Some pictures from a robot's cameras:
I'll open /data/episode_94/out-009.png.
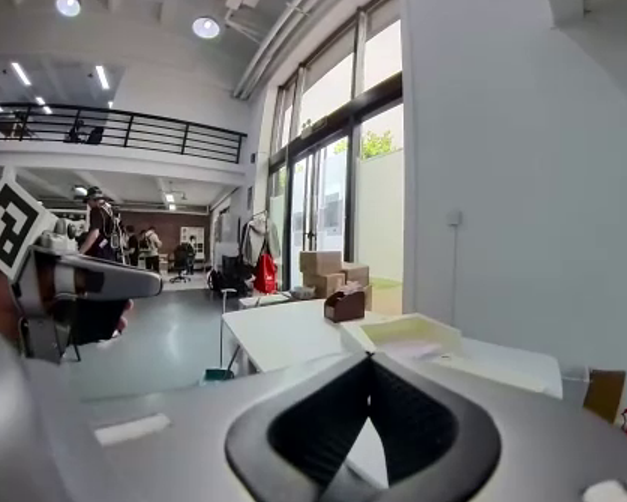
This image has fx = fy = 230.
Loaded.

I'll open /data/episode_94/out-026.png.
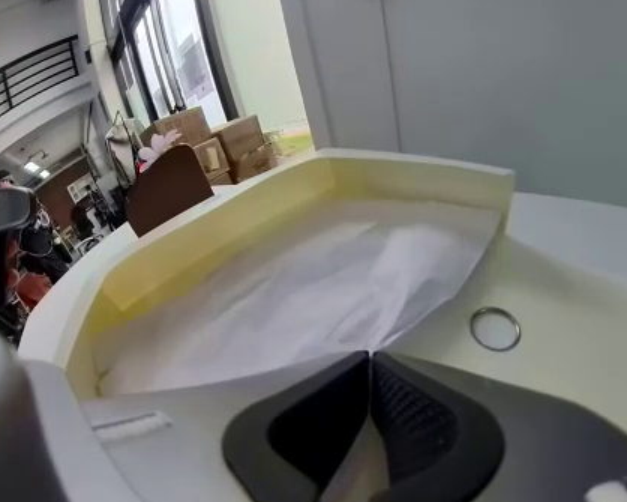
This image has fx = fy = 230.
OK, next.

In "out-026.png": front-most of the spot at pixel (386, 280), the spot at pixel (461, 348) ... the spot at pixel (461, 348)
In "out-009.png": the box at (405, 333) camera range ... 73.4 cm
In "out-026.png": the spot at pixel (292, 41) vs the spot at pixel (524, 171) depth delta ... 19.6 cm
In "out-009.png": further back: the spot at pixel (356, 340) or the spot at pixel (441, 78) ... the spot at pixel (441, 78)
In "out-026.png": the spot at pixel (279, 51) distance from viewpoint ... 107.8 cm
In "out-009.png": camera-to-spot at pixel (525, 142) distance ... 76.2 cm
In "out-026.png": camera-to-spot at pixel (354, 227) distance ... 18.7 cm
